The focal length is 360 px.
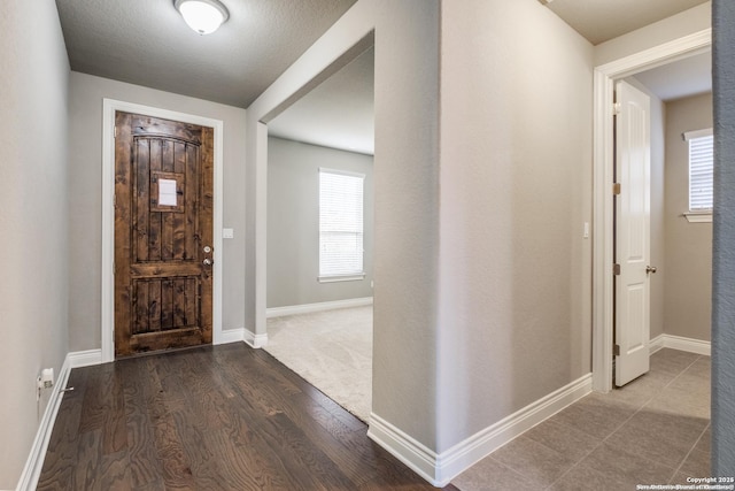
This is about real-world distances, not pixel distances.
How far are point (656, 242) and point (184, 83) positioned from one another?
4.84 metres

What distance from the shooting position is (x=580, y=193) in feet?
8.24

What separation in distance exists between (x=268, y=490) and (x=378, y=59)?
2.20m

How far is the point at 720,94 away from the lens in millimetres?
842

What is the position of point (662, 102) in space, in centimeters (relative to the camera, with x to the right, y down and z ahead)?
(302, -146, 368)

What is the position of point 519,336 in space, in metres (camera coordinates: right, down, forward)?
(0.86, 0.52, 2.04)

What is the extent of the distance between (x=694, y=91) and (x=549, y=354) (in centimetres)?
319

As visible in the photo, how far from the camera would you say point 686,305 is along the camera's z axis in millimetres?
3637

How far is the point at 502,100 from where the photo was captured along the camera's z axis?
6.34ft

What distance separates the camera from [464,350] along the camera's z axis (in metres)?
1.74

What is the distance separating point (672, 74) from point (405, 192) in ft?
9.89

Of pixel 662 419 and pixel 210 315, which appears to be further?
pixel 210 315

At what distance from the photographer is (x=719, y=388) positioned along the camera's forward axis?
840 millimetres

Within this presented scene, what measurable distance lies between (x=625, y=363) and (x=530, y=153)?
5.95 feet

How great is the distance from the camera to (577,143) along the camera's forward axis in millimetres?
2479

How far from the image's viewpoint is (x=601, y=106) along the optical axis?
103 inches

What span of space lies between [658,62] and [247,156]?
3.56 meters

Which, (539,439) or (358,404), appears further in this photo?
(358,404)

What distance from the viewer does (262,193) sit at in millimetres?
3707

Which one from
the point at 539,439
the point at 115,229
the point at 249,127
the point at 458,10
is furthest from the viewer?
the point at 249,127

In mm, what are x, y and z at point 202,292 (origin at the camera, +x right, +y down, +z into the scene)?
(-1683, 481, 3670)

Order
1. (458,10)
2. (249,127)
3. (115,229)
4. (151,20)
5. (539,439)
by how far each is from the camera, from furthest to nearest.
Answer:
1. (249,127)
2. (115,229)
3. (151,20)
4. (539,439)
5. (458,10)

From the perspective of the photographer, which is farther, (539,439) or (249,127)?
(249,127)
